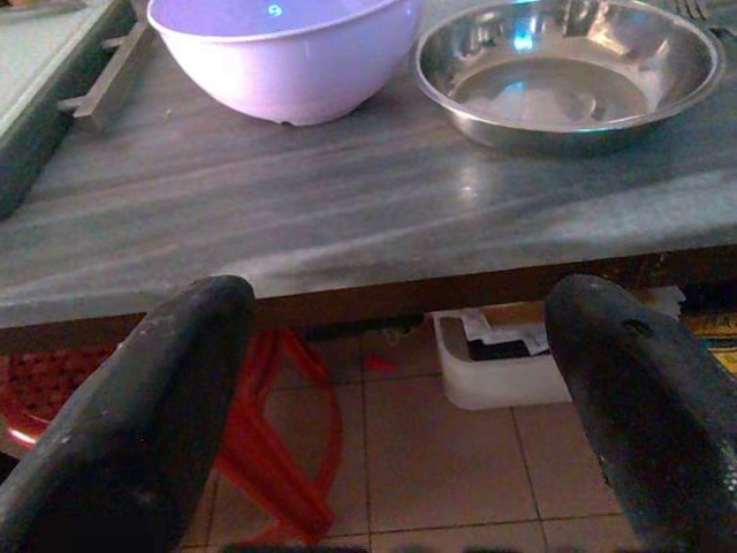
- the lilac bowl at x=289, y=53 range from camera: 19cm
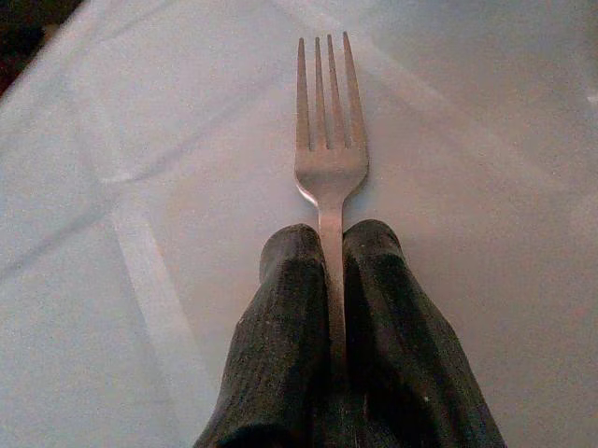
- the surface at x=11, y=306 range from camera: 11cm
